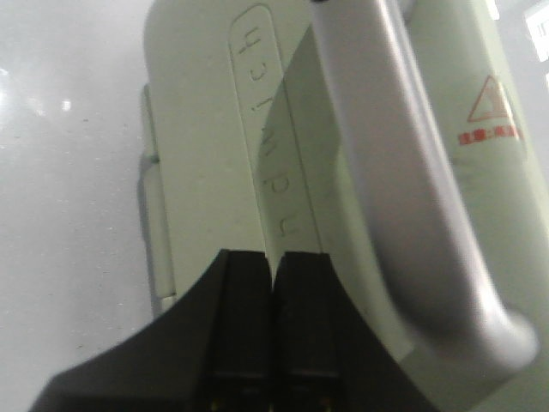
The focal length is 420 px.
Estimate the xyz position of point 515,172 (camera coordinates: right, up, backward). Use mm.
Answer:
(65, 4, -114)

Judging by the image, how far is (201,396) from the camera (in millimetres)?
65

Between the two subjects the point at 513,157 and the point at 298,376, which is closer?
the point at 298,376

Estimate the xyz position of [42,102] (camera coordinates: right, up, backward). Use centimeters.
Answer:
(-16.5, 6.0, -30.0)

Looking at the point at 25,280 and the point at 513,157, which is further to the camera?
the point at 25,280

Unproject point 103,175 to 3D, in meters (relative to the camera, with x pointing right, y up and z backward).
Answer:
(-0.124, 0.008, -0.305)

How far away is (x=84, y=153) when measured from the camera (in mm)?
304

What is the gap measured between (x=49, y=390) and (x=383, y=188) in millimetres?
77

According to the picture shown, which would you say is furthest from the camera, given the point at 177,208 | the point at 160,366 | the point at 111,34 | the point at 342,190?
the point at 111,34

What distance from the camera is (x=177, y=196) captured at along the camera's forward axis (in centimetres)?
21.7

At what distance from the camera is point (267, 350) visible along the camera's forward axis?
0.077m

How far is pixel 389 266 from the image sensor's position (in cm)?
10.2

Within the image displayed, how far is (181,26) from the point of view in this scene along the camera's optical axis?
0.680 feet

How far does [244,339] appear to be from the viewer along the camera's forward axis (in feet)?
0.261

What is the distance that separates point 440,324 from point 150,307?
24.3 cm

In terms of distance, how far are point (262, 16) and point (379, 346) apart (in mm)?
135

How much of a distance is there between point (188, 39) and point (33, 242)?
0.171 metres

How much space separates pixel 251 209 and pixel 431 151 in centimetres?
9.1

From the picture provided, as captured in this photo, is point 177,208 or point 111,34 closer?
point 177,208

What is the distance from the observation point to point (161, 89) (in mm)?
225

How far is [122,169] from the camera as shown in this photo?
31.3 cm

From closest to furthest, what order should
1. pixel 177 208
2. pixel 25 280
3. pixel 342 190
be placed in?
pixel 342 190 → pixel 177 208 → pixel 25 280
